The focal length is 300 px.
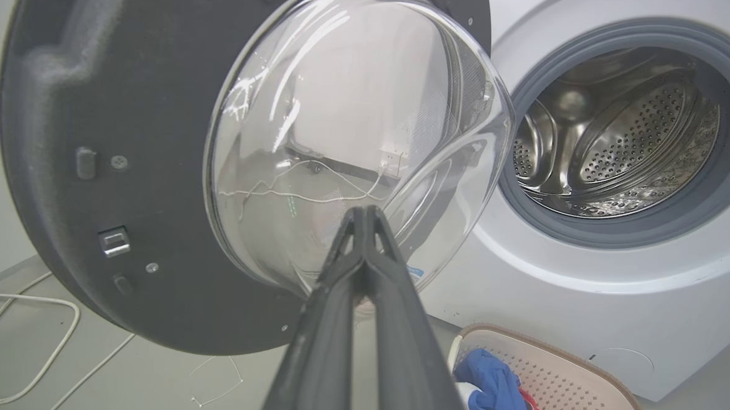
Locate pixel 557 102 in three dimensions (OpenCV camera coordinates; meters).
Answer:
(0.481, -0.256, 0.733)

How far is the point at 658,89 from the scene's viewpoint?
0.66 metres

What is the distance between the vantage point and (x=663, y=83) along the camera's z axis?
648mm

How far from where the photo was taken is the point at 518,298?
0.58 metres

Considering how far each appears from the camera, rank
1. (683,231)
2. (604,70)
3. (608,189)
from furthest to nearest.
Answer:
(608,189) > (604,70) > (683,231)

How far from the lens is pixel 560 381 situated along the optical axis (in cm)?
53.3

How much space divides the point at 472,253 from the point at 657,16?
1.412 feet

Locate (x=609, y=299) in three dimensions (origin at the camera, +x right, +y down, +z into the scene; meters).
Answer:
(0.426, 0.165, 0.512)

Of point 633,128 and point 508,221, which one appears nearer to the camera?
point 508,221

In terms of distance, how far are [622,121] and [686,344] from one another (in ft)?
1.68

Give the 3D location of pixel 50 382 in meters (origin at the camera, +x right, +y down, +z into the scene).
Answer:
(-0.571, 0.324, 0.527)

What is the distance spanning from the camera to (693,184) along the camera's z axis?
0.42 metres

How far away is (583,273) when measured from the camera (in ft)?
1.73

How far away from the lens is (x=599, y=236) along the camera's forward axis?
49.1 cm

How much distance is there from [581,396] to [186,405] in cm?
69.2

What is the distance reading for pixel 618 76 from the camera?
66.5cm

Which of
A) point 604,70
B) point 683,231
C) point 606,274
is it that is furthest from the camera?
point 604,70

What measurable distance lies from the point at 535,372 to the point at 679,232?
33.4cm

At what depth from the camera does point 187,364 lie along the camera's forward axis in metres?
0.59

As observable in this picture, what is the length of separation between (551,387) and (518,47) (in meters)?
0.58

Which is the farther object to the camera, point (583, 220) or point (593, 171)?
point (593, 171)

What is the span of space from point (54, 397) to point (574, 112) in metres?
1.24
